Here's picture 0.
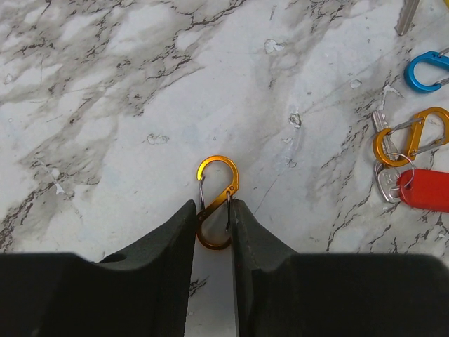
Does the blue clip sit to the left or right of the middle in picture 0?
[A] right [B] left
A
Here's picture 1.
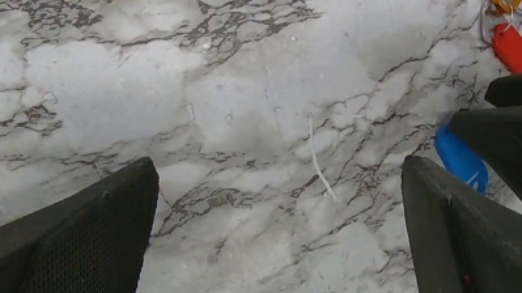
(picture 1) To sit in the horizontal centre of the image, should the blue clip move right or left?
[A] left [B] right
A
